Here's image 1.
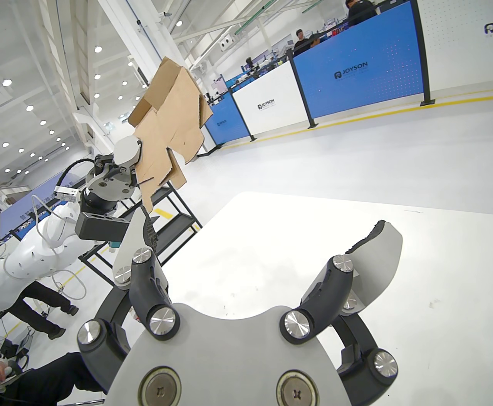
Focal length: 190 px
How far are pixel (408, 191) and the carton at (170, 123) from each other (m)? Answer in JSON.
{"value_m": 1.56}
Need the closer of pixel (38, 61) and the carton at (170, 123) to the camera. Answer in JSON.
{"value": "carton at (170, 123)"}
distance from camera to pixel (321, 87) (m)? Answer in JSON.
{"value_m": 2.46}
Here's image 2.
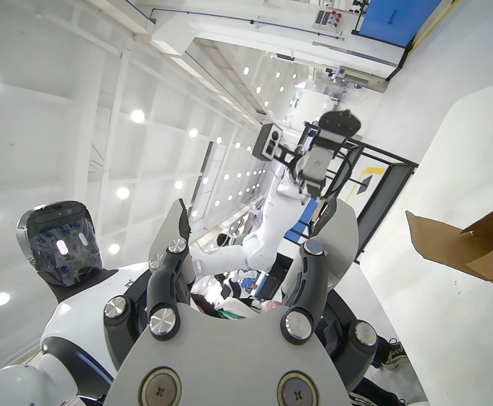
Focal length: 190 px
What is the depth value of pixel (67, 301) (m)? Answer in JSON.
{"value_m": 0.42}
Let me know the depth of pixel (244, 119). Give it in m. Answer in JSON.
{"value_m": 5.63}
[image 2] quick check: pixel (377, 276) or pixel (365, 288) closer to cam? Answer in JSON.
{"value": "pixel (377, 276)"}
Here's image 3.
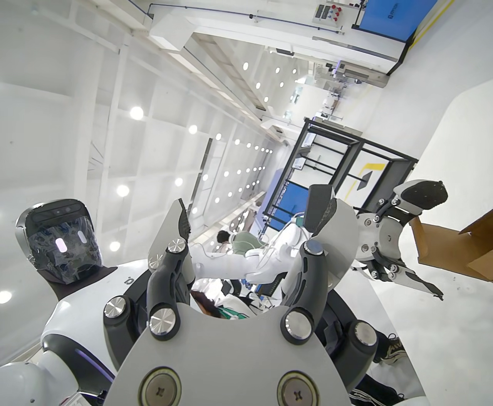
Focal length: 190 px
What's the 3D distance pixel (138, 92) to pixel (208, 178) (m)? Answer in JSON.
{"value_m": 2.86}
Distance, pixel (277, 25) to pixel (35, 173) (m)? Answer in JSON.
{"value_m": 4.19}
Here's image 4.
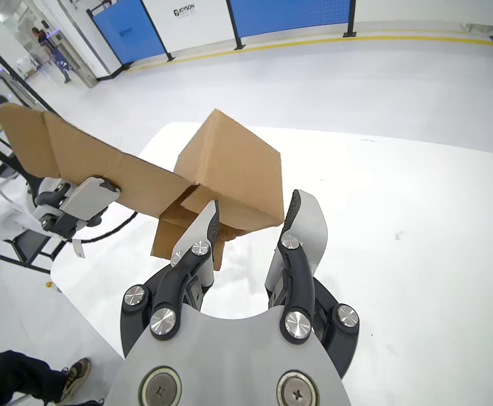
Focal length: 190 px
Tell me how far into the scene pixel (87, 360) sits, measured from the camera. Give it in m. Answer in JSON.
{"value_m": 0.93}
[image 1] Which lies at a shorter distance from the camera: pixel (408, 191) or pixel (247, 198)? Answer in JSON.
{"value": "pixel (247, 198)"}
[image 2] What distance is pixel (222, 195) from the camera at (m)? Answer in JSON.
{"value_m": 6.42}
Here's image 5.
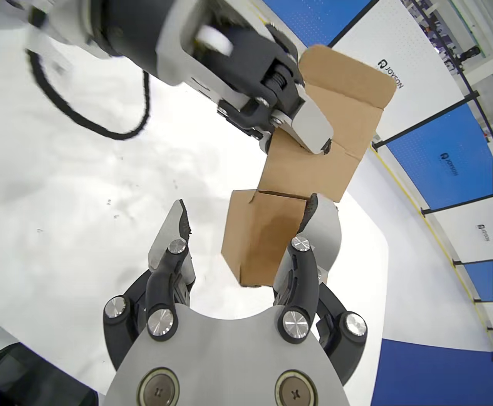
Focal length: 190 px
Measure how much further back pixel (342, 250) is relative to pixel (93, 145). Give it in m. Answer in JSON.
{"value_m": 0.19}
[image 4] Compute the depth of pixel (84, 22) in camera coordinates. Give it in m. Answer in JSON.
{"value_m": 2.67}
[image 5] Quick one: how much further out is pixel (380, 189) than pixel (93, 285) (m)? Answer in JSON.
{"value_m": 1.92}
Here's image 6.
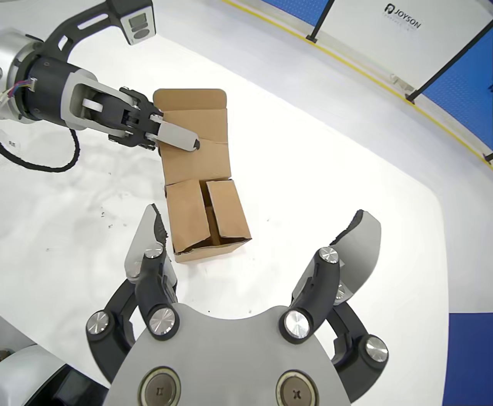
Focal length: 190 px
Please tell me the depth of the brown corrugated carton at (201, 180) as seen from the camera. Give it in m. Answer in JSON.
{"value_m": 0.23}
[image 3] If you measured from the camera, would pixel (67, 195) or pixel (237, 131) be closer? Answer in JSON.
{"value": "pixel (67, 195)"}
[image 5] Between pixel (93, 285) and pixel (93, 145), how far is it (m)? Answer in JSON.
{"value_m": 0.18}
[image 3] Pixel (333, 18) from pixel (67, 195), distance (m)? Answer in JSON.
{"value_m": 5.00}
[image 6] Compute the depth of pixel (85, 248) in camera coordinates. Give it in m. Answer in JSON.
{"value_m": 0.24}
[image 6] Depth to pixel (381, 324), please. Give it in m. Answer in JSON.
{"value_m": 0.28}
